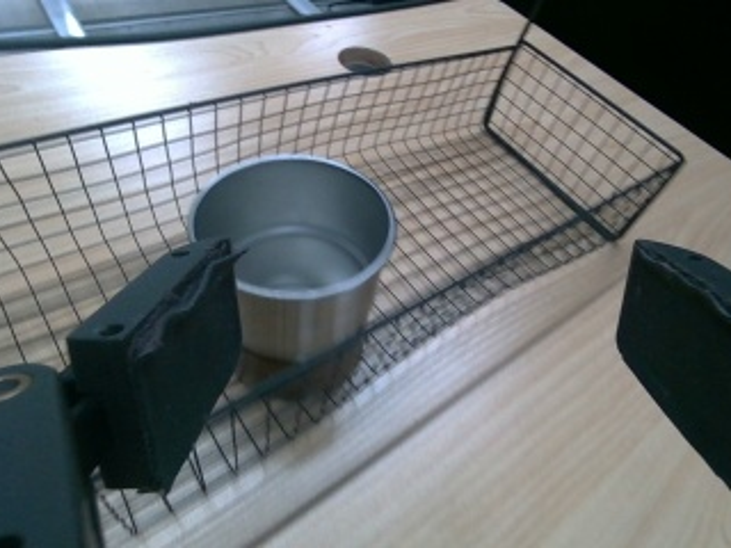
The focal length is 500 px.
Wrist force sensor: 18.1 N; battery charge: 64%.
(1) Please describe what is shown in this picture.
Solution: A metal cup stands in a black wire basket on a light wooden surface, with dark gripper fingers visible at the left and right.
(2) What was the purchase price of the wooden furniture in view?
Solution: The photo cannot show its price.
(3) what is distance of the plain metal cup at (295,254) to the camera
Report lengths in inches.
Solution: 9.6 in
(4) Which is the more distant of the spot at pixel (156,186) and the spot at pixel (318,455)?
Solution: The spot at pixel (156,186)
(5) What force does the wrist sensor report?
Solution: 18.1 N.
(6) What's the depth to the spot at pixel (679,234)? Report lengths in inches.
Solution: 14.3 in
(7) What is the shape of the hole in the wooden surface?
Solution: Round.
